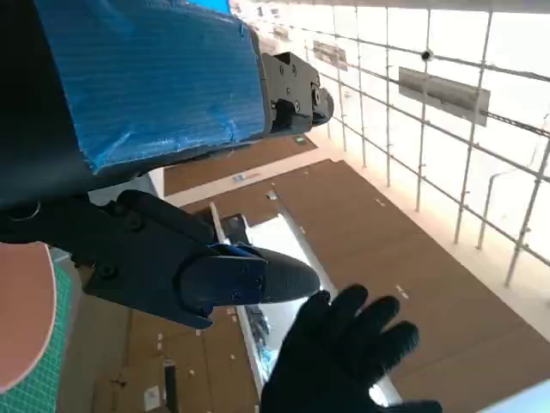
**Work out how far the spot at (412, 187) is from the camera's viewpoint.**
11.3 ft.

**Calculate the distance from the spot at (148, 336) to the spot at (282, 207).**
5.6 ft.

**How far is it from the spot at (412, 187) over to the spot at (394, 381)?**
7.0 ft.

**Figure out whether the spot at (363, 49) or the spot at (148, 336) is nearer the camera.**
The spot at (148, 336).

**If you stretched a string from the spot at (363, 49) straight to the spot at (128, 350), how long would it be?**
11.8 ft.

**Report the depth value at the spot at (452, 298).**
7.1 ft.

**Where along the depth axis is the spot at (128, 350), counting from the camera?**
7.4 ft.

